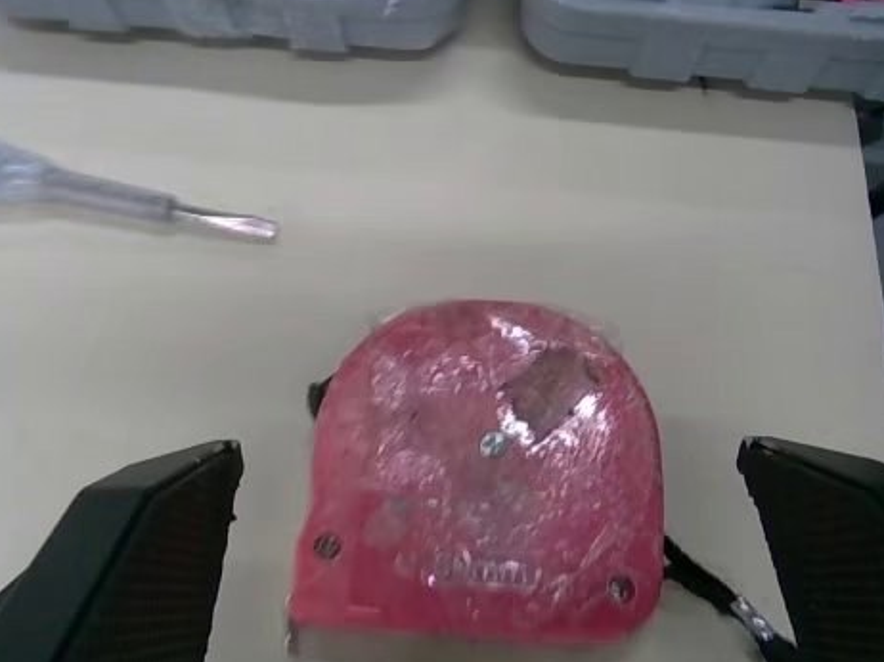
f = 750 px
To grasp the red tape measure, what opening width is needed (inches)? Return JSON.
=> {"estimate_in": 2.3}
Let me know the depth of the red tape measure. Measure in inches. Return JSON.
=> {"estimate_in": 4.9}
